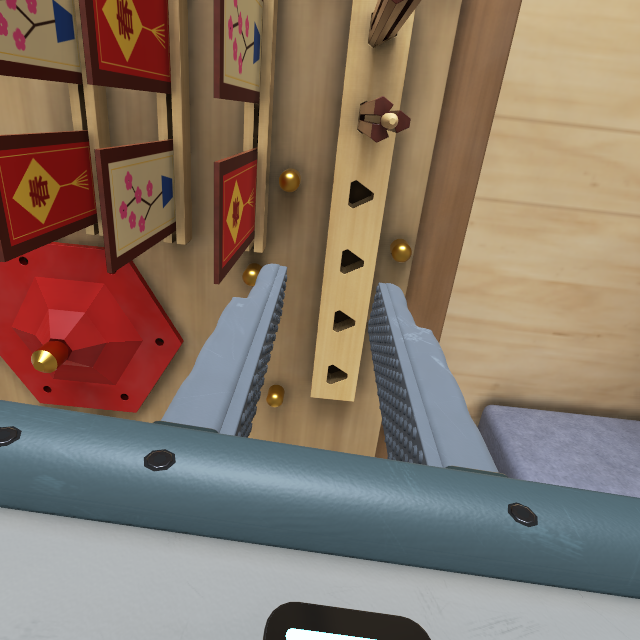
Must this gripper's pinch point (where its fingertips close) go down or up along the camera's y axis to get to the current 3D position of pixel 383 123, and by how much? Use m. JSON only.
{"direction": "up", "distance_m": 0.085}

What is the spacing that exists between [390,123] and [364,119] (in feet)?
0.533

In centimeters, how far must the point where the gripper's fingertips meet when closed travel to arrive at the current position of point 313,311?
24.6

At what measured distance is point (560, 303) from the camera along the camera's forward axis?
124.6cm

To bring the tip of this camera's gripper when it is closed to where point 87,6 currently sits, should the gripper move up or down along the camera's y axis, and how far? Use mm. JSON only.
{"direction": "up", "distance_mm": 154}

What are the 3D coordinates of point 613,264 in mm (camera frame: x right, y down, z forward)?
(779, -147, 1195)

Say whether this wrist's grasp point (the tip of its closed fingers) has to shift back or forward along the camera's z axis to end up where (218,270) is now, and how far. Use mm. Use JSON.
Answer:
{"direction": "forward", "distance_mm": 83}

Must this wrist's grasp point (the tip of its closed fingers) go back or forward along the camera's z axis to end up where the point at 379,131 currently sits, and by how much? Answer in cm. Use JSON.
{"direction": "forward", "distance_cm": 2.3}

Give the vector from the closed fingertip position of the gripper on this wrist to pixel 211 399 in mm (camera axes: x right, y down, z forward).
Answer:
(-29, 28, -105)

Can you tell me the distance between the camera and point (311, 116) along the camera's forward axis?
379 mm

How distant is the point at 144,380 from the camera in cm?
48.6

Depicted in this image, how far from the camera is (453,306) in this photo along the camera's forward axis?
1260 millimetres

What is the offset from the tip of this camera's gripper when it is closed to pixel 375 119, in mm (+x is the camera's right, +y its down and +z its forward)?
(28, -104, 48)

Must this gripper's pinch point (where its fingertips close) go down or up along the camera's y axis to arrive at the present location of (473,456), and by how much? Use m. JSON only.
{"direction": "down", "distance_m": 0.041}

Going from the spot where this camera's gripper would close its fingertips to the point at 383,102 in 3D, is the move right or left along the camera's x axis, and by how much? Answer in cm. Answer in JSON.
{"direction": "right", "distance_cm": 2.8}

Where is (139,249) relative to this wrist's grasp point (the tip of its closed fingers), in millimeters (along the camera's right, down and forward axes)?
(-137, -42, 124)

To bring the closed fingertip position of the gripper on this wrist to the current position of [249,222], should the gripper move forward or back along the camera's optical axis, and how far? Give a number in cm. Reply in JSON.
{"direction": "forward", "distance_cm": 16.7}

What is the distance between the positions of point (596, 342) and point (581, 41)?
0.772m

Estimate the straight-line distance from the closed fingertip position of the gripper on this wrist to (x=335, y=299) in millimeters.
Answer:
216
